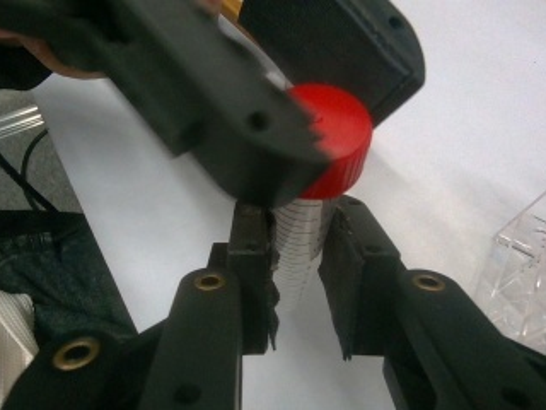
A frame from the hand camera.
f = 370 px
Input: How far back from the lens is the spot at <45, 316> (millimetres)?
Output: It's roughly 249 millimetres from the lens.
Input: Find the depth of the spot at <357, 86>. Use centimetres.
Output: The depth is 7.0 centimetres.
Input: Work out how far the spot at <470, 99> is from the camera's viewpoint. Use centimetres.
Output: The depth is 31.1 centimetres.
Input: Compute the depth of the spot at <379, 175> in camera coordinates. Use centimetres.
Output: Around 26.4 centimetres.
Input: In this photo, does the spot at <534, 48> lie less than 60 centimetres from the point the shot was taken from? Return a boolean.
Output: True
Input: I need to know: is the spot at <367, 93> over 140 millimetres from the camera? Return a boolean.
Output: False
